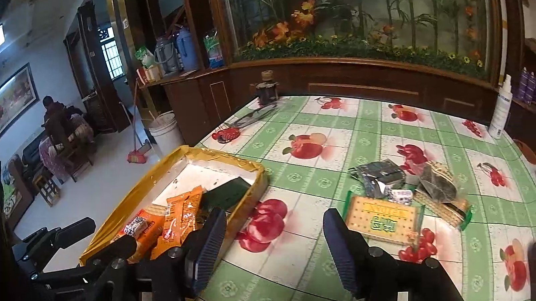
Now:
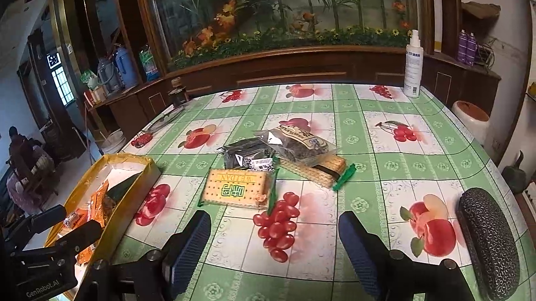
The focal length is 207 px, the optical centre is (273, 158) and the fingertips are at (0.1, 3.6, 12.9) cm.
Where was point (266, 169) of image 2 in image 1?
[406, 202]
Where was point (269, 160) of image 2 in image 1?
[410, 192]
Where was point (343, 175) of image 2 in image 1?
[467, 216]
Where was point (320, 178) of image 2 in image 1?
[452, 218]
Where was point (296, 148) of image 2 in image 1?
[448, 188]
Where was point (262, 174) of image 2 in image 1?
[413, 209]
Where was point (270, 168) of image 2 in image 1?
[410, 201]
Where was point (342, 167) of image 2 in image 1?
[466, 208]
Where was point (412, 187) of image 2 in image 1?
[506, 232]
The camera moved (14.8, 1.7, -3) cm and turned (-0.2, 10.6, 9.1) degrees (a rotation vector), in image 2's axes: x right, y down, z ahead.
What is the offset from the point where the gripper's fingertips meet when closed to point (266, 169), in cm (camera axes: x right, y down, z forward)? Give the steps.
In image 1: (406, 202)
Lens distortion: too large to triangulate
Depth ≈ 28.9 cm
Right of the camera = (x − centre x) × depth / focal length = (266 − 273) × 28.9 / 207 = -1.0 cm
Down from the camera = (y − centre y) × depth / focal length = (169 − 158) × 28.9 / 207 = 1.5 cm
From the fingertips = (right, down, depth) − fingertips = (-1.0, 1.5, 28.9) − (0.1, 3.6, 12.9) = (-1.1, -2.1, 16.0) cm
Between the fingers? no
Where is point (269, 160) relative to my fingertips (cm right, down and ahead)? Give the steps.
In image 1: (410, 192)
Lens distortion: too large to triangulate
Depth ≈ 29.1 cm
Right of the camera = (x − centre x) × depth / focal length = (269 − 273) × 29.1 / 207 = -0.6 cm
Down from the camera = (y − centre y) × depth / focal length = (160 − 158) × 29.1 / 207 = 0.3 cm
From the fingertips = (right, down, depth) − fingertips = (-0.6, 0.3, 29.1) − (0.1, 3.6, 12.9) = (-0.7, -3.3, 16.2) cm
Between the fingers? no
